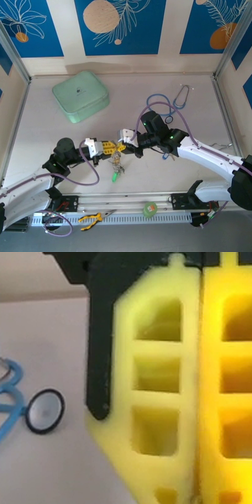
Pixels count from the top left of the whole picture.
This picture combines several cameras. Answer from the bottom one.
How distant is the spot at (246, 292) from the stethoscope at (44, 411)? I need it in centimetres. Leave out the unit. 41.7
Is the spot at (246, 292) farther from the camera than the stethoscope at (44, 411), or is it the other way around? stethoscope at (44, 411)
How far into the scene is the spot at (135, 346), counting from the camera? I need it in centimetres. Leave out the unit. 10.3
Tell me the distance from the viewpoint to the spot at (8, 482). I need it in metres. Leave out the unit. 0.436
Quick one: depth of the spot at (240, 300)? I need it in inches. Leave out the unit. 3.9
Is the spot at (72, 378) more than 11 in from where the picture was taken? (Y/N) Y
